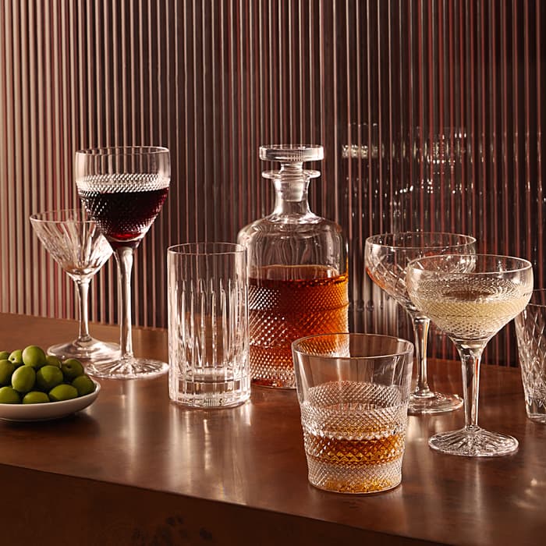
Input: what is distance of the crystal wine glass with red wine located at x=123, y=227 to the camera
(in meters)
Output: 1.375 m.
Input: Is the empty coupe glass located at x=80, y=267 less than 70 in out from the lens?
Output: Yes.
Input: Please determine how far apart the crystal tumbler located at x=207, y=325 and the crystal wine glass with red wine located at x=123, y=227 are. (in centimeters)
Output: 14.1 cm.
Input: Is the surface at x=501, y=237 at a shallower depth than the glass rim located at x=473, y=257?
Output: No.
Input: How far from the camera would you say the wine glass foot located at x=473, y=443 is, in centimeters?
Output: 117.7 cm.
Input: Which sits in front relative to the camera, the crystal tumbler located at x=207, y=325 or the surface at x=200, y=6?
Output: The crystal tumbler located at x=207, y=325.
